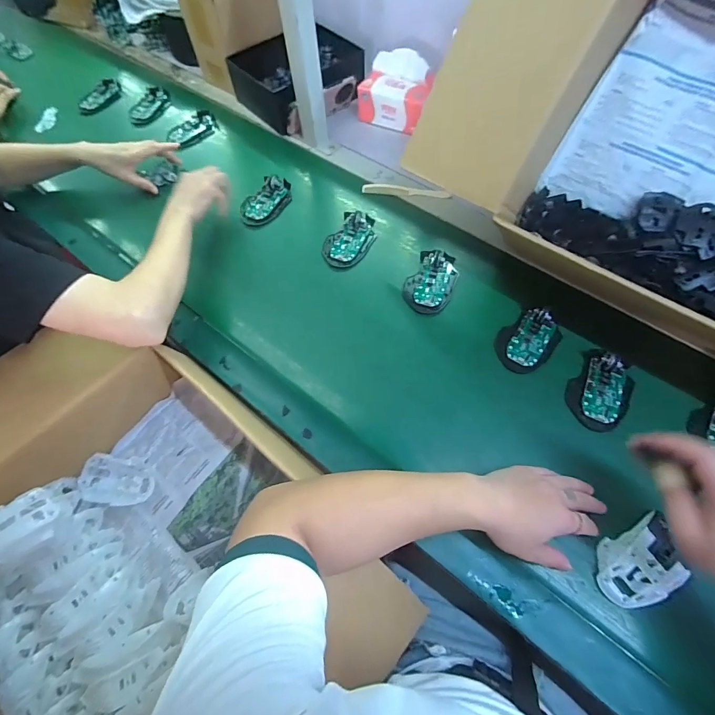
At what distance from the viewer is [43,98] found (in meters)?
0.885

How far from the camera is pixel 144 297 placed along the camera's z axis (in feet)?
1.572

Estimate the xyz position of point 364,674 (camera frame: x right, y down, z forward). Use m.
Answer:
(0.008, 0.358, 0.430)

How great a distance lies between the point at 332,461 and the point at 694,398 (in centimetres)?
48.6

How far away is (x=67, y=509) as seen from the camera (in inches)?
19.72

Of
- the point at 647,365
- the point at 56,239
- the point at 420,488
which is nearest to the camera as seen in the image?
the point at 420,488

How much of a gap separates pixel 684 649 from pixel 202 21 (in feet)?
4.023

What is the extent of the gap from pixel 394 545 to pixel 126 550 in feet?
1.312

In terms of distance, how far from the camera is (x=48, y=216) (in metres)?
0.746

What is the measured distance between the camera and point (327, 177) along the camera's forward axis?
0.738 m

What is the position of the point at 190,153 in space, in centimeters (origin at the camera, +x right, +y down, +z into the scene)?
(-34.4, -41.9, 78.4)

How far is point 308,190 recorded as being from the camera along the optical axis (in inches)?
28.38

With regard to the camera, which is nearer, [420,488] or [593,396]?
[420,488]

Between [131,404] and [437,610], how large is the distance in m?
0.521

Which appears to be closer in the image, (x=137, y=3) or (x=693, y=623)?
(x=693, y=623)

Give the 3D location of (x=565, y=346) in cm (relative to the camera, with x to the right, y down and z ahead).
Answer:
(29.8, -1.5, 54.5)

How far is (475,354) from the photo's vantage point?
0.549m

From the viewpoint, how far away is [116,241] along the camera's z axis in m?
0.693

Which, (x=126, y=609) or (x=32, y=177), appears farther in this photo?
(x=32, y=177)

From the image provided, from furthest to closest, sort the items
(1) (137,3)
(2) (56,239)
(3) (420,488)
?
1. (1) (137,3)
2. (2) (56,239)
3. (3) (420,488)

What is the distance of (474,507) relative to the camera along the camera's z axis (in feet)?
1.269

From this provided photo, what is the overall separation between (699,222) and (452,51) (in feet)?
1.307

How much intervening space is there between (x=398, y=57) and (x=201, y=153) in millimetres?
435
